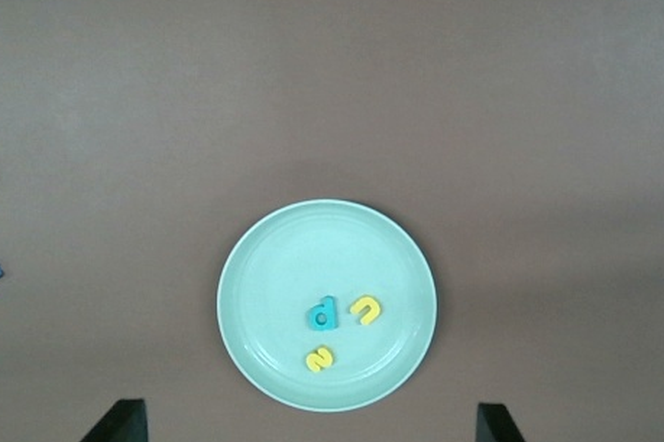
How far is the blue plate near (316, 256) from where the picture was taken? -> 52.0 cm from the camera.
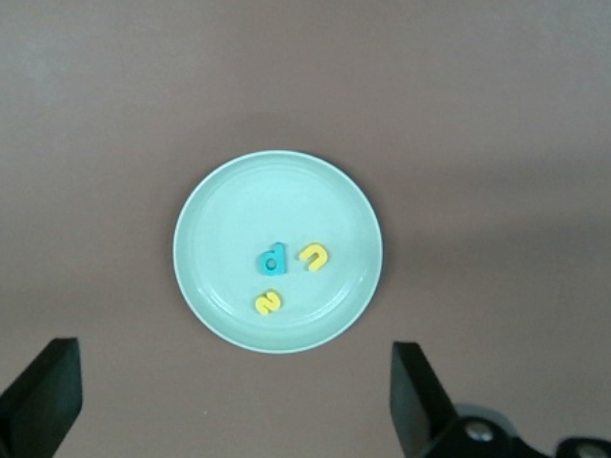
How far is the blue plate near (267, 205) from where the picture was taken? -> 51.6 cm from the camera.
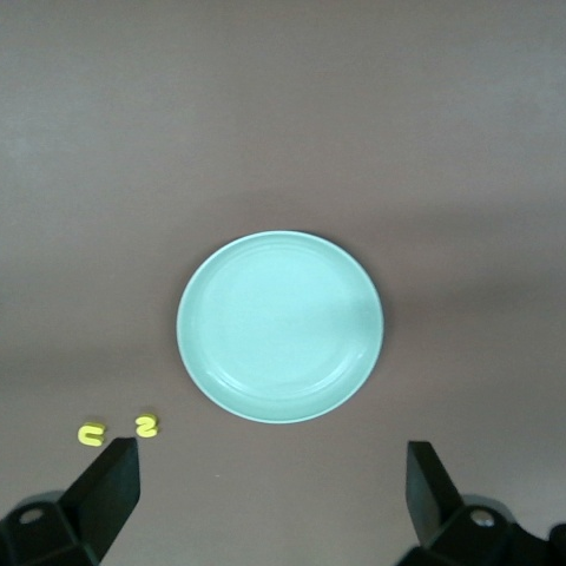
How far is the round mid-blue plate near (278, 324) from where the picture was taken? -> 46.1 cm from the camera.
